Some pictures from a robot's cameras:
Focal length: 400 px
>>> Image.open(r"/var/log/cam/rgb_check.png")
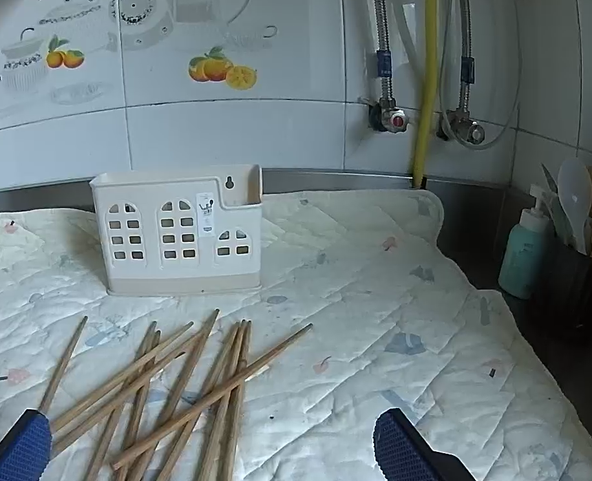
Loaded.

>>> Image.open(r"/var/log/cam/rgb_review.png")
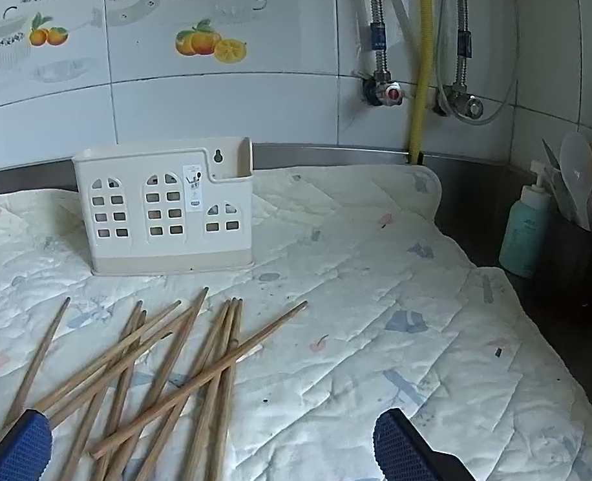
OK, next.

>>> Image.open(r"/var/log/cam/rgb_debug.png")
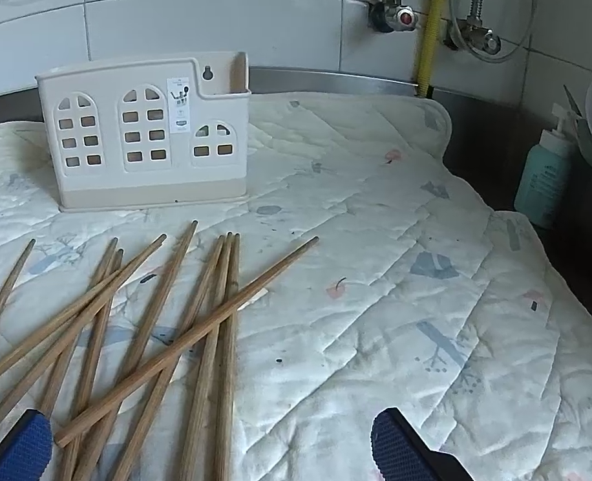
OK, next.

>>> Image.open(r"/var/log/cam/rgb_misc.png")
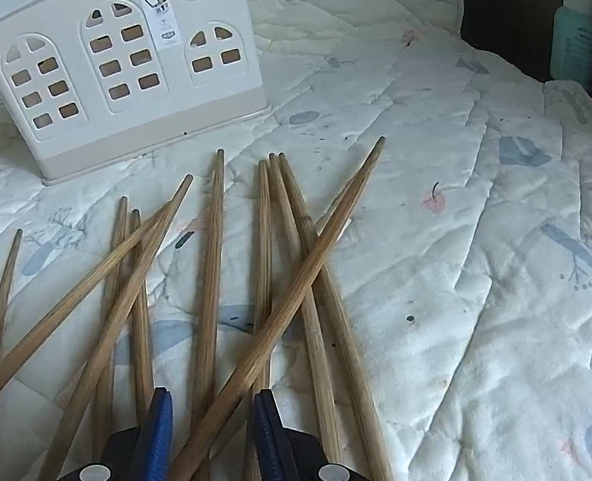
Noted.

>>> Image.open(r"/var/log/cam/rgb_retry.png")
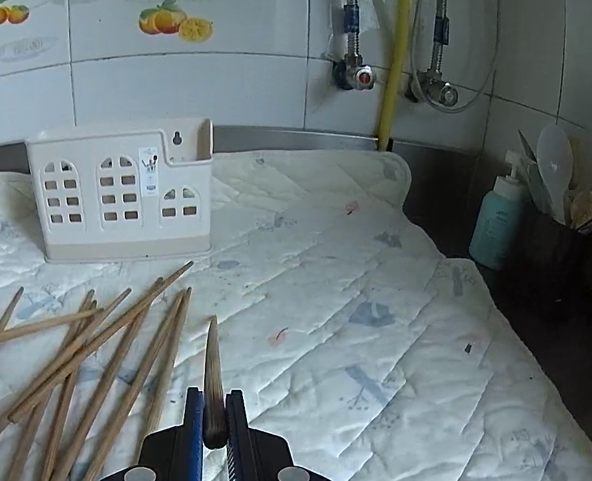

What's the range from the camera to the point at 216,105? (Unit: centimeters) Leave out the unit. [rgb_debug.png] 33.8
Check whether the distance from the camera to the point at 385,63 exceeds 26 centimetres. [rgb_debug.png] Yes.
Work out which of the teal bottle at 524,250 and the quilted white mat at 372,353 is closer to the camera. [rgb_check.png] quilted white mat
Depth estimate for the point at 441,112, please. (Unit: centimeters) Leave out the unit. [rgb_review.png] 59.2
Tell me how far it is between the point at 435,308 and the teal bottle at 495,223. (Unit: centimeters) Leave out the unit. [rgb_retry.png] 19.7
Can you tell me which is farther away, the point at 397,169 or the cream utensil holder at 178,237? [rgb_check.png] point at 397,169
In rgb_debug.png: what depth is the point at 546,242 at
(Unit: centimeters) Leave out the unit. 42.9
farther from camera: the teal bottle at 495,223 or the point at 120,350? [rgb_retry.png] teal bottle at 495,223
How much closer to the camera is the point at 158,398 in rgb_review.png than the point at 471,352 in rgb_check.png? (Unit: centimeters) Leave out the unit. 11.8
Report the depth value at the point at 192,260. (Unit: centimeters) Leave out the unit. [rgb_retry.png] 41.7
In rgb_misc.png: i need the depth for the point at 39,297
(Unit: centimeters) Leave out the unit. 17.7
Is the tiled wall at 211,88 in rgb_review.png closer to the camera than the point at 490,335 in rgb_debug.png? No.
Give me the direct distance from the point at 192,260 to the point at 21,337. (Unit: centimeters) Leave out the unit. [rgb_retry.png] 19.8
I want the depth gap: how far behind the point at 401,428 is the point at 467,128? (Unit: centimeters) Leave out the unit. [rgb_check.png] 45.0
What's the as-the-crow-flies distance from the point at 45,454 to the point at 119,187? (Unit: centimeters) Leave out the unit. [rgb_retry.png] 26.5
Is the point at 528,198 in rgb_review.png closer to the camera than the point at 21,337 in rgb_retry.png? No.
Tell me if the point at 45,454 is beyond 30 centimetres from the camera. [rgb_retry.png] No.
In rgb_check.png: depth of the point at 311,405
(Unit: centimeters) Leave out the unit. 30.4
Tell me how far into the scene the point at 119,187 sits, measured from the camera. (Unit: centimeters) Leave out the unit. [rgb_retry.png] 36.8
